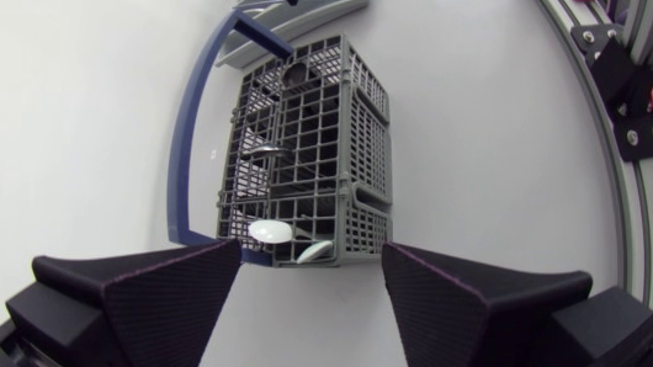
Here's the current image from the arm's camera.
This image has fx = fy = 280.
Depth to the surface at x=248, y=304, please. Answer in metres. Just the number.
0.381
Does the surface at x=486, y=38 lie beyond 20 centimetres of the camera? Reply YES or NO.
YES
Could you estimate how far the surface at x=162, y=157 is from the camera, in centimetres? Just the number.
69.4
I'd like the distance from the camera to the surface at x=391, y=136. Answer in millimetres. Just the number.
326
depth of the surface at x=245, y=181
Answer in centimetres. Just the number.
26.8
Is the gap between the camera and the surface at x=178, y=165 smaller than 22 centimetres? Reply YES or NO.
YES
